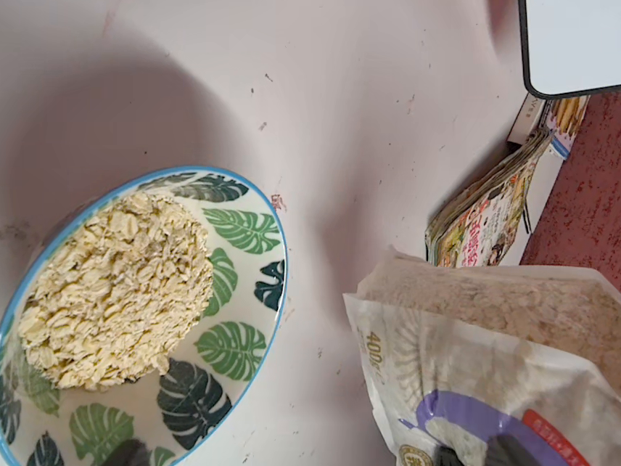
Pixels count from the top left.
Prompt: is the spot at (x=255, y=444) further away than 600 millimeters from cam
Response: no

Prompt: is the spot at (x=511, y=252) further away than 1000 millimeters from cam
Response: no

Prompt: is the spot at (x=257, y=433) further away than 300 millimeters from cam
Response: yes

